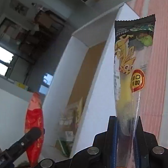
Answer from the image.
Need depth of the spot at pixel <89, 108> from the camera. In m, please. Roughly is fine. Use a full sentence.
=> Measured from the camera, the spot at pixel <89, 108> is 0.31 meters away.
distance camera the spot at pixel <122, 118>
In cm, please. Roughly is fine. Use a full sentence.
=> Relative to the camera, the spot at pixel <122, 118> sits at a depth of 11 centimeters.
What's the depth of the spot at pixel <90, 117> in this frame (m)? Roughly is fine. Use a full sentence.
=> The depth of the spot at pixel <90, 117> is 0.31 meters.
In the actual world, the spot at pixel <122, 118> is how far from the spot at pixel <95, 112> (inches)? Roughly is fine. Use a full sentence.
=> From the spot at pixel <122, 118> to the spot at pixel <95, 112> it is 8 inches.
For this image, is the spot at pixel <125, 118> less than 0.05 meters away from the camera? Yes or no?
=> No.
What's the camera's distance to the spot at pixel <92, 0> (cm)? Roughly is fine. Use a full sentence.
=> In camera coordinates, the spot at pixel <92, 0> has a depth of 303 centimeters.
